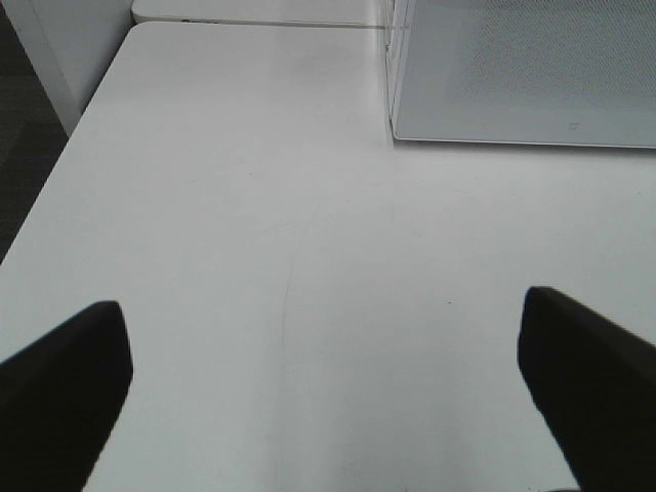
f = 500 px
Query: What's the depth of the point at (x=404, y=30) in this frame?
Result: Approx. 443 millimeters.
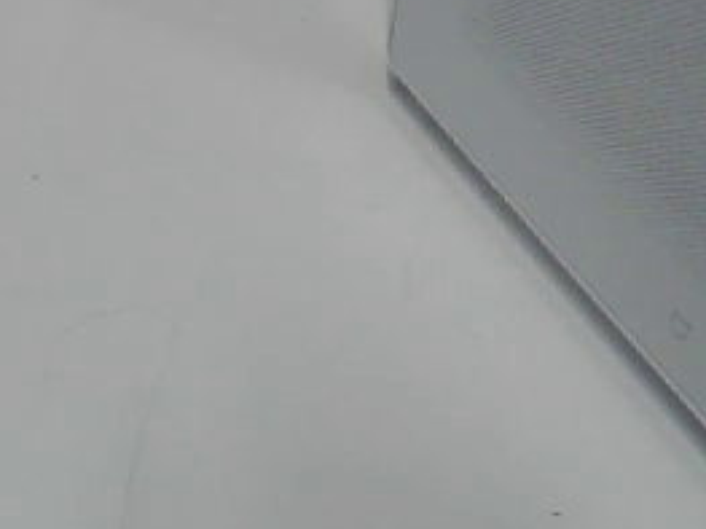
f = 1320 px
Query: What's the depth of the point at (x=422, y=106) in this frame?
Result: Approx. 547 millimeters.
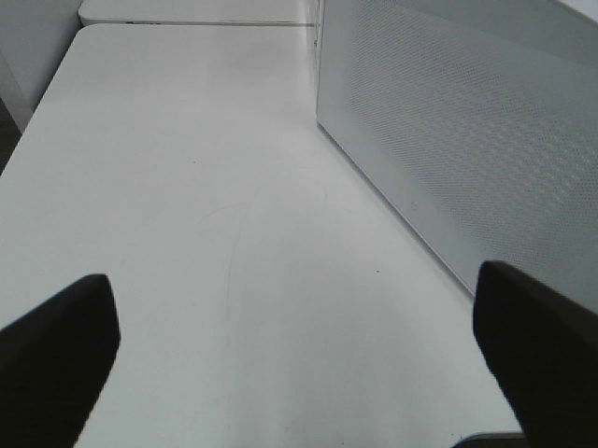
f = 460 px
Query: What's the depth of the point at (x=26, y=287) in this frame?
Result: Approx. 408 millimeters.
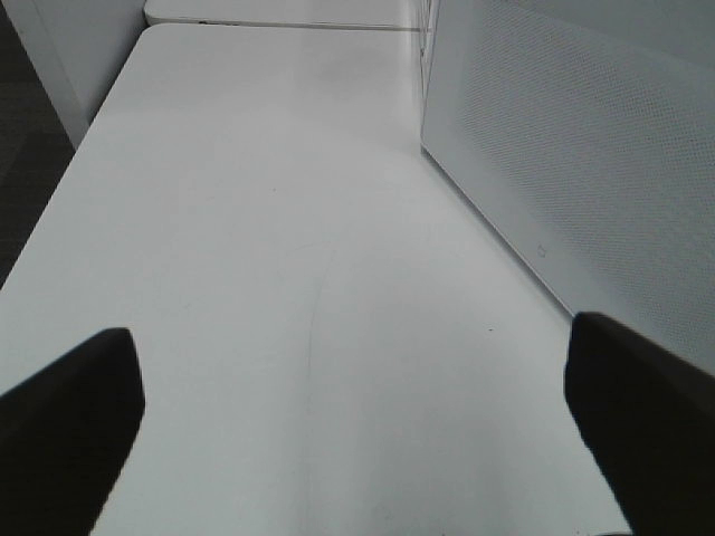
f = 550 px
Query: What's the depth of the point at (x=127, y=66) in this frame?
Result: Approx. 644 millimeters.
